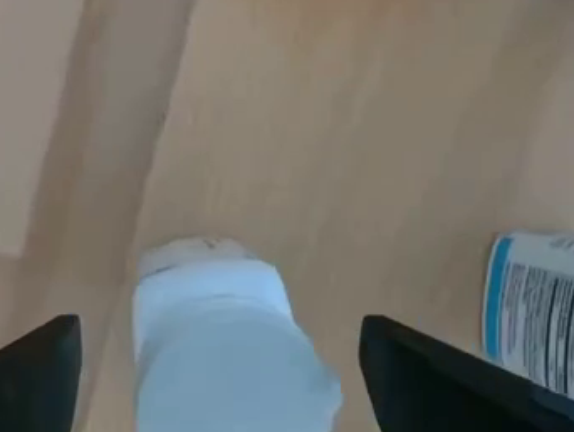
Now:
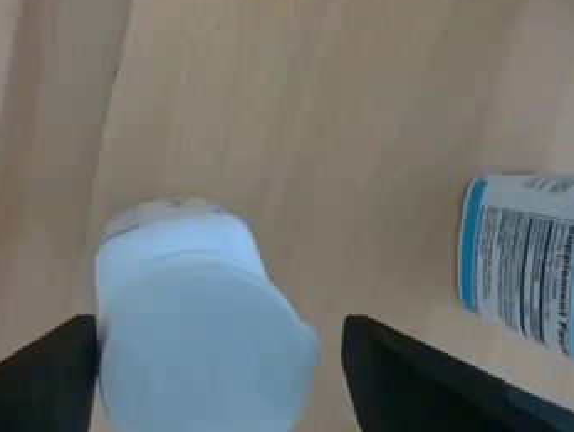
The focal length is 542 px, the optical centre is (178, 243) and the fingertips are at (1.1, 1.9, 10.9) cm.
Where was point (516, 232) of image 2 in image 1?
[541, 290]
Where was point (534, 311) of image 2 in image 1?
[559, 369]
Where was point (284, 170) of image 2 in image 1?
[316, 221]
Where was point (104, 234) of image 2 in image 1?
[141, 271]
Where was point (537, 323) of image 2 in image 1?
[562, 381]
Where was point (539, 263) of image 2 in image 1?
[564, 322]
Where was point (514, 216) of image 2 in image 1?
[539, 274]
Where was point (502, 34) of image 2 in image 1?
[532, 99]
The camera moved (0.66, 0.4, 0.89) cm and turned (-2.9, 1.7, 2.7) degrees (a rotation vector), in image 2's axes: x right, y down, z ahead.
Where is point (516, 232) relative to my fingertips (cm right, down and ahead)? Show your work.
Match in image 1: (541, 290)
Lens distortion: small
With the camera's turn undone = (541, 290) rotated by (2.9, -1.7, -2.7) degrees = (518, 245)
Disparity in y = 245 - 232 = 13 px
Pixels from centre = 245 - 243 = 2 px
Depth = (focal length · move down - pixels from centre · move ahead) / disparity = (542 · 0.4 - 2 · 0.89) / 13 = (216.8 - 1.78) / 13 = 215.02 / 13 = 16.5 cm
Right of the camera = (x - centre x) · depth / focal length = (516 - 178) · 16.5 / 542 = 10.3 cm
Down from the camera = (y - centre y) · depth / focal length = (232 - 243) · 16.5 / 542 = -0.3 cm
From the fingertips = (right, down, depth) - fingertips = (10.3, -0.3, 16.5) - (1.1, 1.9, 10.9) = (9.2, -2.2, 5.6) cm
Would closing now pinch that exact spot? no
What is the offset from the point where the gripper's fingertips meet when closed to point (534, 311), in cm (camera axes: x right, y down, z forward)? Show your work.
Match in image 1: (559, 369)
Lens distortion: small
With the camera's turn undone = (559, 369) rotated by (2.9, -1.7, -2.7) degrees = (537, 321)
Disparity in y = 321 - 311 = 10 px
Pixels from centre = 321 - 243 = 78 px
Depth = (focal length · move down - pixels from centre · move ahead) / disparity = (542 · 0.4 - 78 · 0.89) / 10 = (216.8 - 69.42) / 10 = 147.38 / 10 = 14.7 cm
Right of the camera = (x - centre x) · depth / focal length = (534 - 178) · 14.7 / 542 = 9.7 cm
Down from the camera = (y - centre y) · depth / focal length = (311 - 243) · 14.7 / 542 = 1.8 cm
From the fingertips = (right, down, depth) - fingertips = (9.7, 1.8, 14.7) - (1.1, 1.9, 10.9) = (8.6, -0.1, 3.8) cm
Would closing now pinch that exact spot? no
